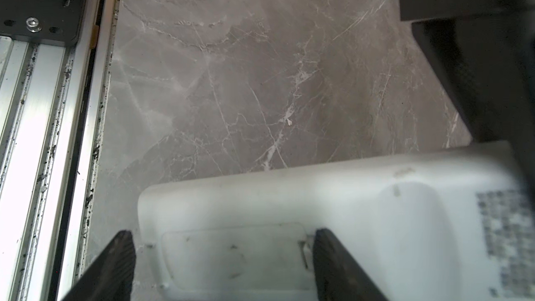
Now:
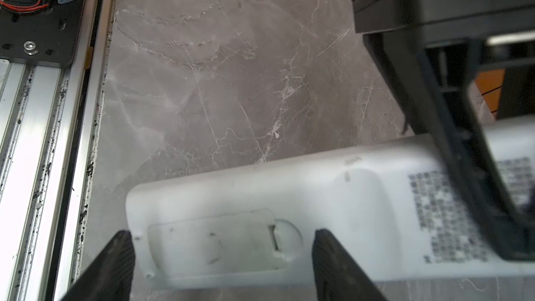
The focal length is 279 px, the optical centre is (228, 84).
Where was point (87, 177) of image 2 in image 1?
[93, 161]
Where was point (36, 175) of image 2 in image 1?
[41, 157]
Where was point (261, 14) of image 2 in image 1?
out of view
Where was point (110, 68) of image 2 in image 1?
[117, 49]
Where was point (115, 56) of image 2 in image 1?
[122, 35]
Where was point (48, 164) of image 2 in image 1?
[52, 146]
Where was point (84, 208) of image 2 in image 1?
[90, 193]
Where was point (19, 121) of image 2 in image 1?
[23, 102]
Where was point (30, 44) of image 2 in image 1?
[33, 21]
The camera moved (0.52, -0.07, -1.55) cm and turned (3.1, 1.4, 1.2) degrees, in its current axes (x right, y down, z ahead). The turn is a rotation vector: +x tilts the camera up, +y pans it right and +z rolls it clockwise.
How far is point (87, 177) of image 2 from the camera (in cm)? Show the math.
Same point in image 1: (93, 161)
Lens distortion: small
With the camera's turn undone = (93, 161) rotated by (-3.1, -1.4, -1.2) degrees = (84, 182)
Shift in y = 182 - 177 = 5 px, too small to triangulate
Depth by eye ≈ 24.6 cm
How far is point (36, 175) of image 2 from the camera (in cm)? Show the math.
Same point in image 1: (41, 157)
Lens distortion: small, but non-square pixels can throw off triangulation
Depth by eye ≈ 23.2 cm
